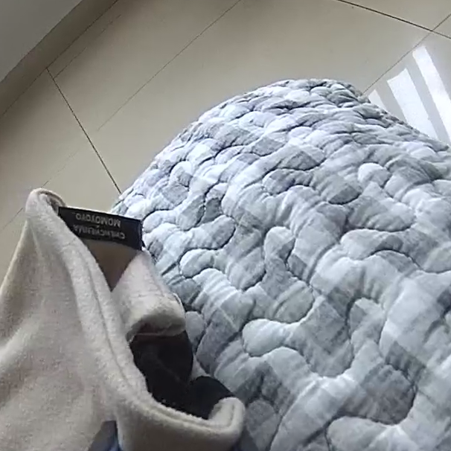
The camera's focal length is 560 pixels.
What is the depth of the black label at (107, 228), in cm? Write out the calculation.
Real size: about 2.7 cm
Endpoints: (62, 219), (141, 235)
Size in the image = sqrt((141 - 62)^2 + (235 - 219)^2) = 81 px
Depth = focal length * real size / size in the image = 560 * 2.7 / 81 = 18.7 cm
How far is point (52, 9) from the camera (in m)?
1.721
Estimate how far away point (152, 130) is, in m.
1.139
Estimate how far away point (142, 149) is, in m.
1.130
